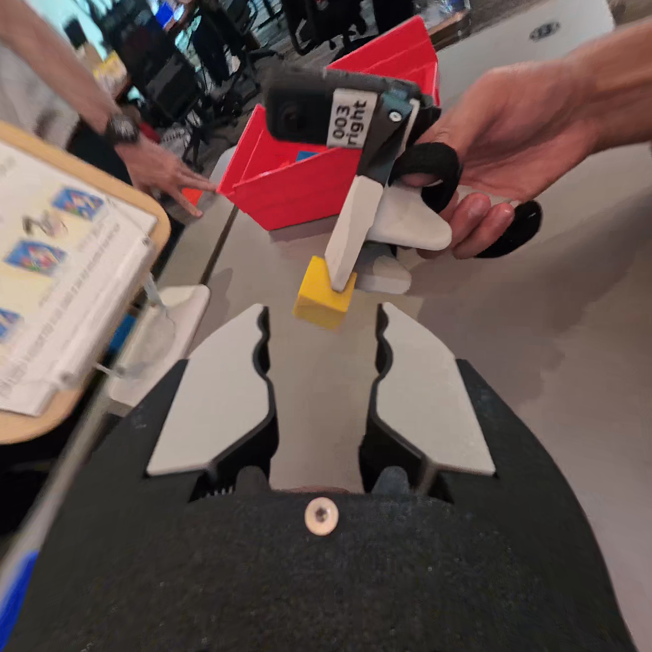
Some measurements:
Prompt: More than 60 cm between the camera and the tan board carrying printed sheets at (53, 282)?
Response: no

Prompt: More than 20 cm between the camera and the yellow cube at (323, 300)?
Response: no

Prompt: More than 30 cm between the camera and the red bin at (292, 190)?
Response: yes

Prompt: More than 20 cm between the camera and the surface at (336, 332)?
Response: yes

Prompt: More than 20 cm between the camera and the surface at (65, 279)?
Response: yes

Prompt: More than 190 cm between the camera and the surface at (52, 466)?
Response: no

